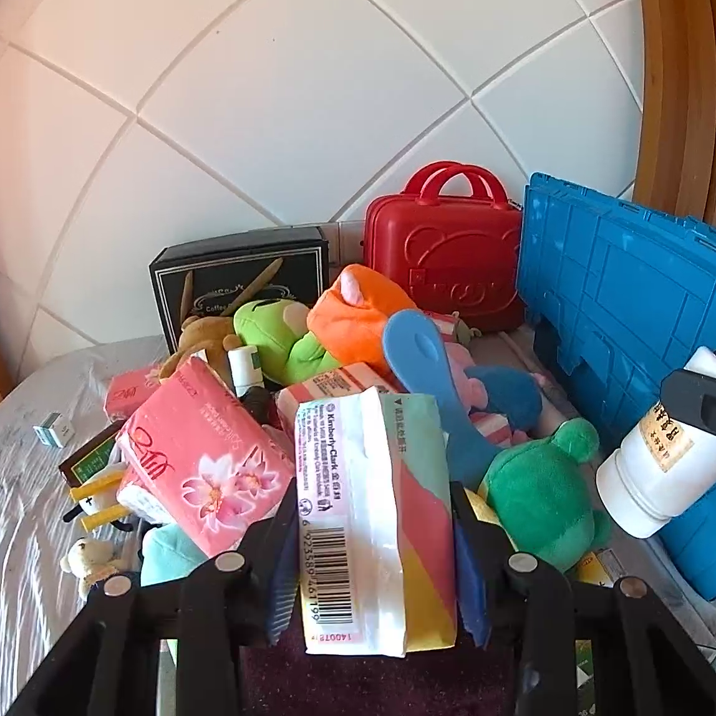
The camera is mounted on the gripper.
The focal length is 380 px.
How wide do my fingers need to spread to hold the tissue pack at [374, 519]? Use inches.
1.6 inches
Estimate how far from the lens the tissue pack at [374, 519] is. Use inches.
3.5 inches
